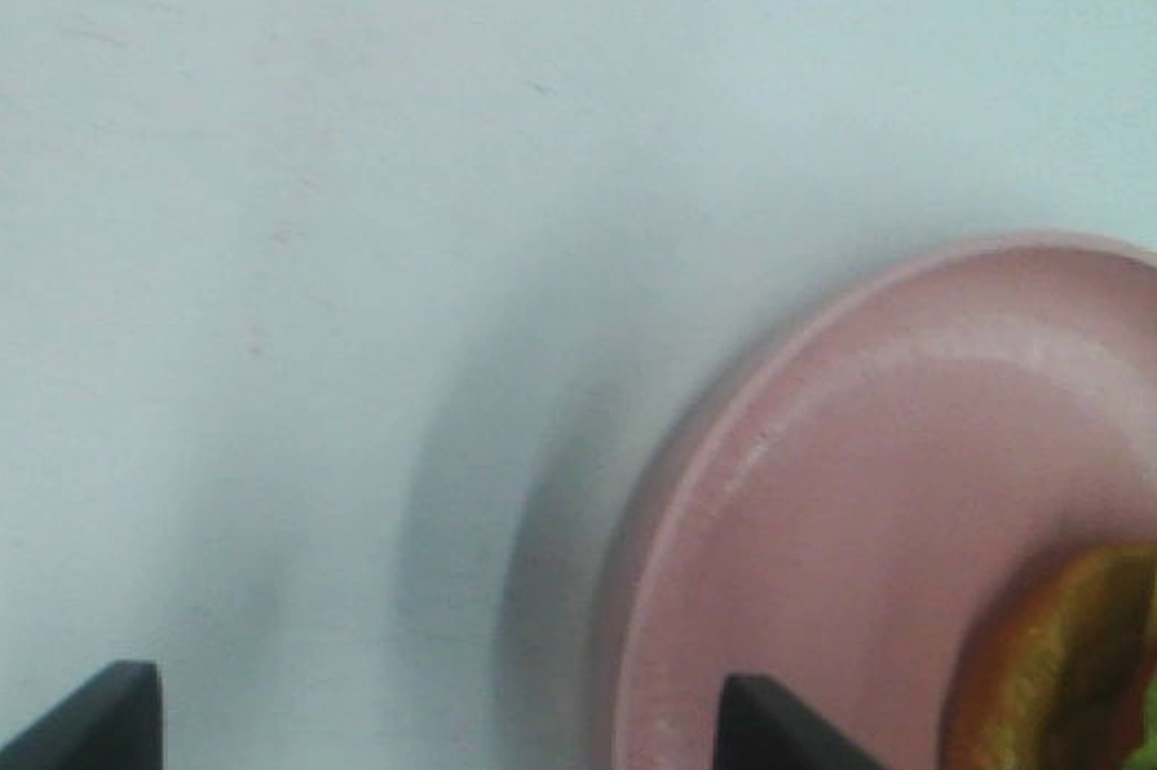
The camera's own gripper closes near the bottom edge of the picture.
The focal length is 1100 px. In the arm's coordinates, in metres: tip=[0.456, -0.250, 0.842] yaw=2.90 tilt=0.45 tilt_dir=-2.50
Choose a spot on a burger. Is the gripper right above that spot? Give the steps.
Burger: pixel (1052, 709)
Spot straight below the gripper: (300, 621)
Error right in the picture ≈ 0.150 m
Error up in the picture ≈ -0.021 m
Picture right, in the arm's axes = (cos(yaw), sin(yaw)) = (cos(2.90), sin(2.90)) = (-0.971, 0.239)
Picture up, in the arm's axes = (-sin(yaw), cos(yaw)) = (-0.239, -0.971)
Move = error right × picture right + error up × picture up = 0.150 × (-0.971, 0.239) + (-0.021) × (-0.239, -0.971) = (-0.141, 0.056) m
New position = tip + move = (0.456, -0.250) + (-0.141, 0.056) = (0.315, -0.194) m
Distance to move = √((-0.141)² + 0.056²) = 0.152 m
Lined up (within 0.02 m)? 0.152 ≥ 0.02, so no
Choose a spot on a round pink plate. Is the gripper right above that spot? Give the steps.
Round pink plate: pixel (782, 565)
Spot straight below the gripper: (300, 621)
Error right in the picture ≈ 0.098 m
Error up in the picture ≈ 0.009 m
Picture right, in the arm's axes = (cos(yaw), sin(yaw)) = (cos(2.90), sin(2.90)) = (-0.971, 0.239)
Picture up, in the arm's axes = (-sin(yaw), cos(yaw)) = (-0.239, -0.971)
Move = error right × picture right + error up × picture up = 0.098 × (-0.971, 0.239) + 0.009 × (-0.239, -0.971) = (-0.097, 0.015) m
New position = tip + move = (0.456, -0.250) + (-0.097, 0.015) = (0.359, -0.235) m
Distance to move = √((-0.097)² + 0.015²) = 0.098 m
Lined up (within 0.02 m)? 0.098 ≥ 0.02, so no
